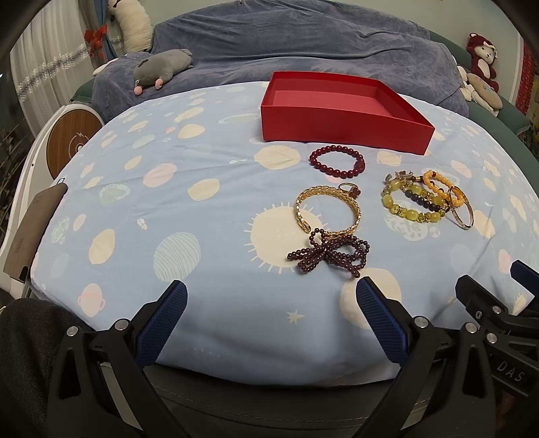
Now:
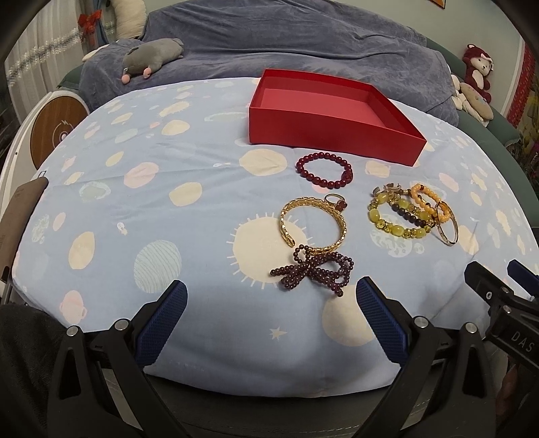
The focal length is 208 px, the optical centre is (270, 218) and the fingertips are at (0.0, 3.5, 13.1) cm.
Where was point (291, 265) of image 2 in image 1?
[307, 248]
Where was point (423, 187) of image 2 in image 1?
[435, 173]
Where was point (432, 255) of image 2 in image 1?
[448, 239]
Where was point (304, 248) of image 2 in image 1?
[319, 231]
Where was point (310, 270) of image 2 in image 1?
[326, 253]
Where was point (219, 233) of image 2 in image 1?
[237, 223]
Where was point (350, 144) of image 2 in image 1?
[360, 136]
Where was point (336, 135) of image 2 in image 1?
[347, 129]
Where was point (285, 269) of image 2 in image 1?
[301, 252]
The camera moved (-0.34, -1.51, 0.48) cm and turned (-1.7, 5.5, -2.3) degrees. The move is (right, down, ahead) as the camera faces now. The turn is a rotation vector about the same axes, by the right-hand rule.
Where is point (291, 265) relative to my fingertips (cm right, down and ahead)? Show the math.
Same point in image 1: (307, 248)
Lens distortion: small
With the camera's turn undone = (307, 248) rotated by (1.7, -5.5, 2.3) degrees = (286, 242)
Shift in y = 242 - 265 = -23 px
Pixels from centre = 242 - 218 = 24 px
Depth = (focal length * move down - pixels from centre * move ahead) / shift = (208 * (-1.51) - 24 * 0.48) / (-23) = (-314.08 - 11.52) / (-23) = -325.6 / (-23) = 14.2 cm
Right of the camera = (x - centre x) * depth / focal length = (291 - 270) * 14.2 / 208 = 1.4 cm
Down from the camera = (y - centre y) * depth / focal length = (265 - 218) * 14.2 / 208 = 3.2 cm
Offset = (right, down, depth) - fingertips = (1.4, 3.2, 14.2) - (0.0, 3.5, 13.1) = (1.4, -0.3, 1.1) cm
If I closed now, would that point be between the fingertips? maybe
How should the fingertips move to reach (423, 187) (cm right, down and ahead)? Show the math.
Same point in image 1: (435, 173)
Lens distortion: too large to triangulate
Depth: about 21.1 cm
Right of the camera: about 19.6 cm
Down from the camera: about -4.0 cm
Offset = (right, down, depth) - fingertips = (19.6, -4.0, 21.1) - (0.0, 3.5, 13.1) = (19.6, -7.5, 8.0) cm
If I closed now, would that point be between the fingertips? no
